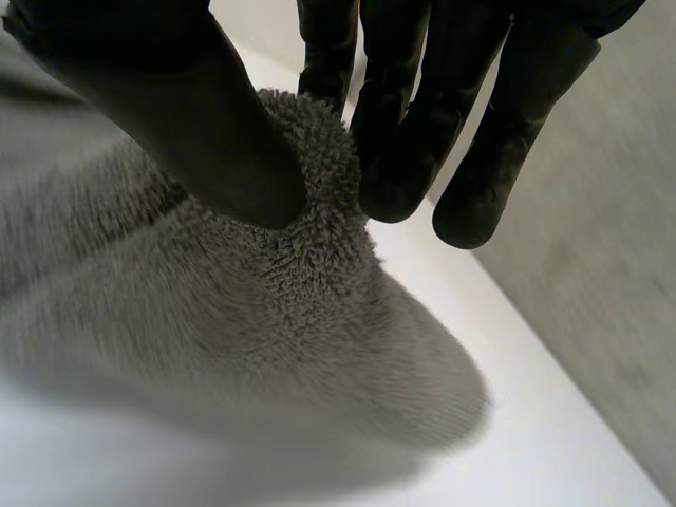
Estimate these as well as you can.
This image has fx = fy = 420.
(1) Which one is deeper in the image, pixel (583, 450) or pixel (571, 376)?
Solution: pixel (571, 376)
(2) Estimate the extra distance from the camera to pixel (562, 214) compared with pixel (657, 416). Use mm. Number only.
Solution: 99
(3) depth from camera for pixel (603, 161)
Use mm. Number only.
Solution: 594
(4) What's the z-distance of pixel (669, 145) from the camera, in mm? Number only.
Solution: 544
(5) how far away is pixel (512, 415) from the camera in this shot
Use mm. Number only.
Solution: 445
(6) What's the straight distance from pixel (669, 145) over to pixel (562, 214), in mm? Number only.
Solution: 153
